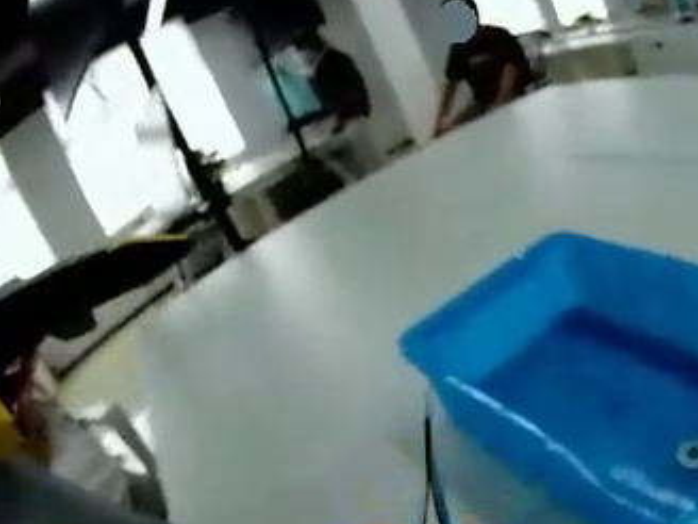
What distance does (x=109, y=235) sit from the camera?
3800mm

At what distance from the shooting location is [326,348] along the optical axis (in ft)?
1.192

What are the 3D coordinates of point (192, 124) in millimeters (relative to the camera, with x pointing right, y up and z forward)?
(-1509, 1304, 3962)

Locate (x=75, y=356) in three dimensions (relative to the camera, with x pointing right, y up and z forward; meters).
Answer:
(-2.672, -0.801, 3.694)

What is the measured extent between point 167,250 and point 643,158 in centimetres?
48.5

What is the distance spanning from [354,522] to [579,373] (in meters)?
0.141

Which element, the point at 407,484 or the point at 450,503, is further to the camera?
the point at 407,484

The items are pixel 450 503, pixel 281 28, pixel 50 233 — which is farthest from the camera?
pixel 50 233

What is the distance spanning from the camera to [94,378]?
3.171 m

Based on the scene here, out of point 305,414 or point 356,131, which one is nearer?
point 305,414

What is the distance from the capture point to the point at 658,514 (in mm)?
86

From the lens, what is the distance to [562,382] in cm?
20.9

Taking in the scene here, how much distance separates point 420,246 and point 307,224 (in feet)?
1.084

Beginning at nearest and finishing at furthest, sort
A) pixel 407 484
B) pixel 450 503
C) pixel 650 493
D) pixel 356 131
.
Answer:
pixel 650 493 < pixel 450 503 < pixel 407 484 < pixel 356 131

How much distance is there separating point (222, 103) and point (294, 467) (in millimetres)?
4326

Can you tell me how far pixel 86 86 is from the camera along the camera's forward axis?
3489 mm

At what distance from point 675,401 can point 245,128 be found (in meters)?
4.421

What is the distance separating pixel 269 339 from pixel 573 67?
3388 millimetres

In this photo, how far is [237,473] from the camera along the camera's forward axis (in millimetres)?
270

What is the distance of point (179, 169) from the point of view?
77.0 cm

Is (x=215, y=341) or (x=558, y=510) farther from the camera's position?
(x=215, y=341)

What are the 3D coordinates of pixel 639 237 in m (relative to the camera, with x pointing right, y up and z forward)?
(0.223, 0.024, 0.297)

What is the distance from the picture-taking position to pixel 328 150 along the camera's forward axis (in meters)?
2.262
